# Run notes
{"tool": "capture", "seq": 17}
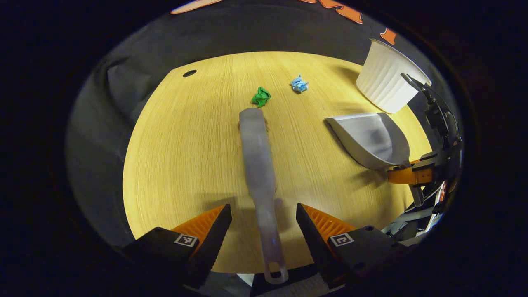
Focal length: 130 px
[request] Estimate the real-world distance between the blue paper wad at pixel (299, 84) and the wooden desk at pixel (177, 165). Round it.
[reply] The distance is about 33 cm.
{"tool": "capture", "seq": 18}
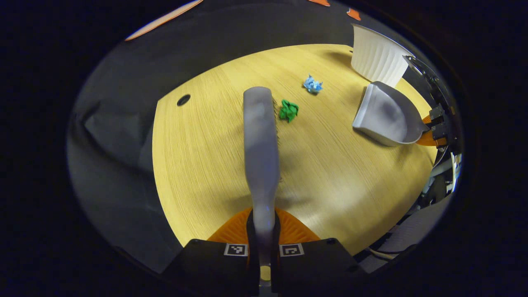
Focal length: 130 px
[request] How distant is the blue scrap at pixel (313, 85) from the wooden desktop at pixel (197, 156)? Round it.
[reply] About 33 cm apart.
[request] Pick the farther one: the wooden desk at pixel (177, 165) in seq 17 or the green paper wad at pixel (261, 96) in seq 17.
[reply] That would be the green paper wad.
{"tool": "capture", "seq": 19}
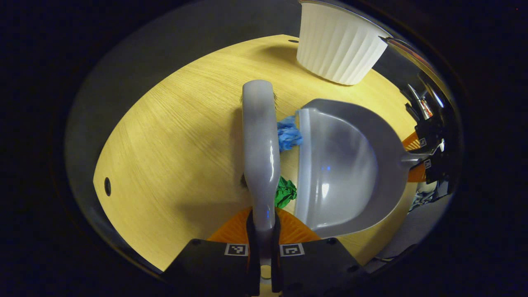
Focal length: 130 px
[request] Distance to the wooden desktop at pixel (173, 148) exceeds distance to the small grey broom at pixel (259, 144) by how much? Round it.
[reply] About 7 cm.
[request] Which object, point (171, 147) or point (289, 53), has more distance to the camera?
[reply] Point (289, 53), it's more distant.
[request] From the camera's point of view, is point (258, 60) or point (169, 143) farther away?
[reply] The more distant is point (258, 60).
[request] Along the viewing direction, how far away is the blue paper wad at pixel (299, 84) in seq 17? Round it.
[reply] Roughly 27 cm.
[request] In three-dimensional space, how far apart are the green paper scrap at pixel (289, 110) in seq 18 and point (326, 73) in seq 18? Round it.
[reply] Around 23 cm.
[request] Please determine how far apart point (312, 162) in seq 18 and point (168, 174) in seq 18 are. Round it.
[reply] 32 cm or so.
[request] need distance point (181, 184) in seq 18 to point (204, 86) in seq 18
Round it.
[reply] Close to 33 cm.
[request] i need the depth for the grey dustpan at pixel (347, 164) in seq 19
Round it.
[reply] It's roughly 18 cm from the lens.
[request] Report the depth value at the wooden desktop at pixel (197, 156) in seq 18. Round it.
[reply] It's roughly 26 cm from the lens.
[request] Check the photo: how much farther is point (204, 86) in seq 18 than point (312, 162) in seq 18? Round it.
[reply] It's 13 cm farther away.
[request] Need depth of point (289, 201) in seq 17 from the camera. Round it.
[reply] It's 18 cm away.
